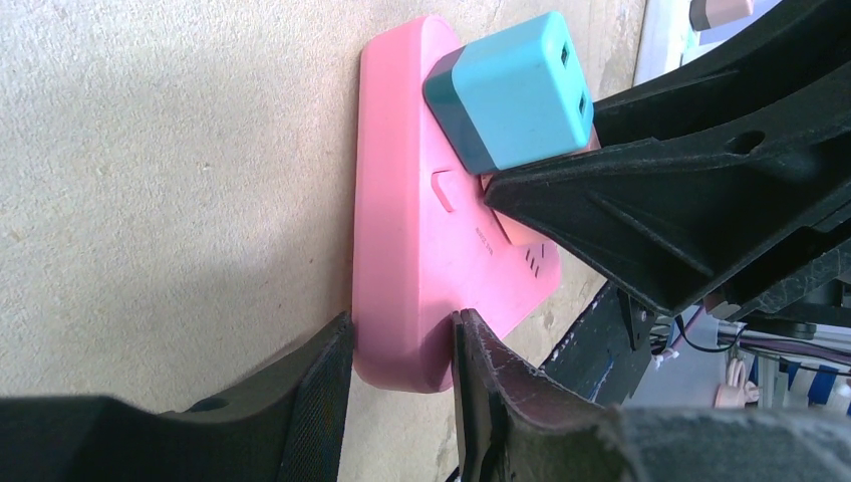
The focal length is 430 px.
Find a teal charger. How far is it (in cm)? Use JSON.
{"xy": [506, 94], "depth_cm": 13.0}
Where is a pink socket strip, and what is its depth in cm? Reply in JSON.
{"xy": [442, 265], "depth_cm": 14.5}
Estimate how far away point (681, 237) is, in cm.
14.1
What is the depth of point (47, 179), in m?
0.105
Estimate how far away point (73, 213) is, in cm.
10.9
